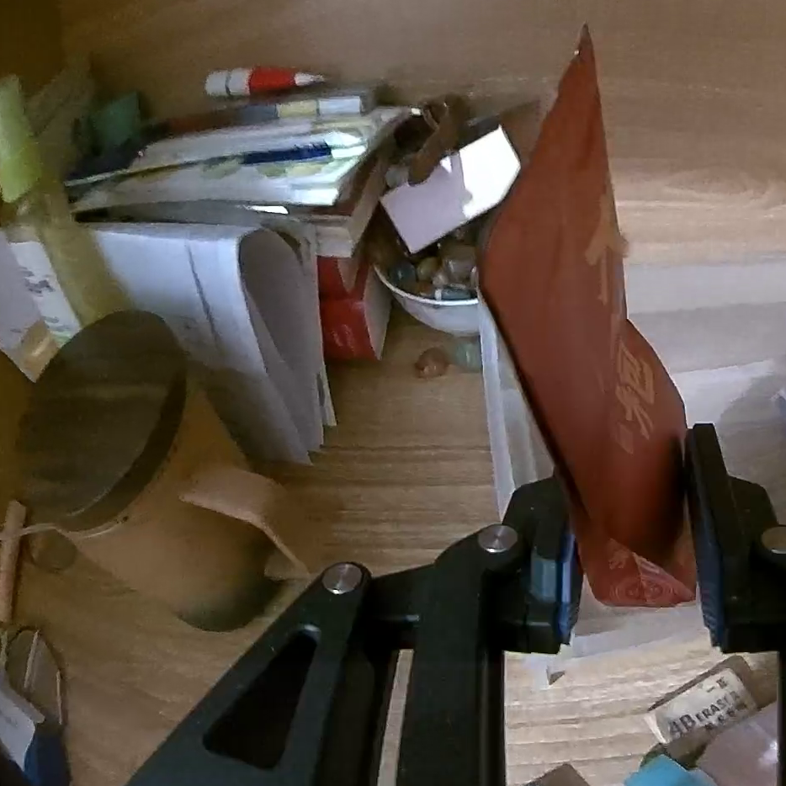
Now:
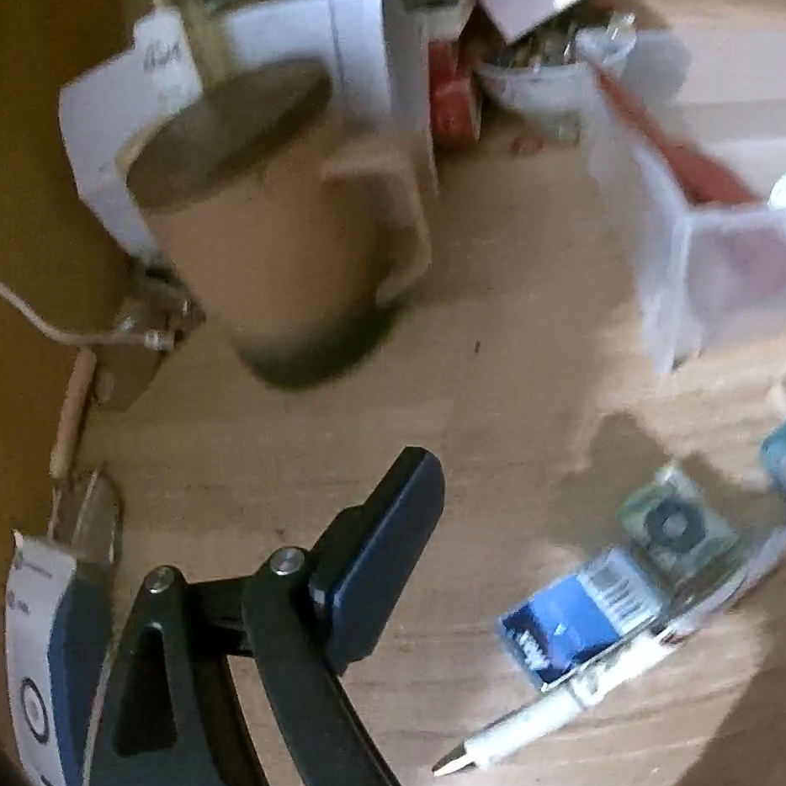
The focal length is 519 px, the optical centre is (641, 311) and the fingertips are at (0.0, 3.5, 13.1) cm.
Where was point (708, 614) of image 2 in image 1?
out of view
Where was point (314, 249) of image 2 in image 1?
[193, 556]
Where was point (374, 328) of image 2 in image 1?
[266, 593]
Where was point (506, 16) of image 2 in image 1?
[407, 228]
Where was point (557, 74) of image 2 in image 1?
[459, 301]
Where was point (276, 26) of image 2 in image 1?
[143, 261]
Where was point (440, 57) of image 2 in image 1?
[332, 274]
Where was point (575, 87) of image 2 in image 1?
[477, 319]
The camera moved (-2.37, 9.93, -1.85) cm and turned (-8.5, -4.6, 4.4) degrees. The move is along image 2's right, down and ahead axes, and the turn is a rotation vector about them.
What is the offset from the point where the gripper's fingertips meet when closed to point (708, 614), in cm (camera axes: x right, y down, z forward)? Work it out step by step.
Match in image 1: out of view, so can't triangulate
Depth by eye ~ 13.6 cm
Right of the camera ~ 2.0 cm
Down from the camera ~ 9.1 cm
From the fingertips = (right, down, depth) - fingertips = (2.0, 9.1, 13.6) - (0.0, 3.5, 13.1) = (2.0, 5.6, 0.5) cm
Is that point where the fingertips would close? no
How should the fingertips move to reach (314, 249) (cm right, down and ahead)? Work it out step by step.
Match in image 1: (193, 556)
Lens distortion: too large to triangulate
Depth by eye ~ 15.4 cm
Right of the camera ~ -11.4 cm
Down from the camera ~ -2.2 cm
From the fingertips = (right, down, depth) - fingertips = (-11.4, -2.2, 15.4) - (0.0, 3.5, 13.1) = (-11.4, -5.7, 2.3) cm
Is that point where the fingertips would close? no
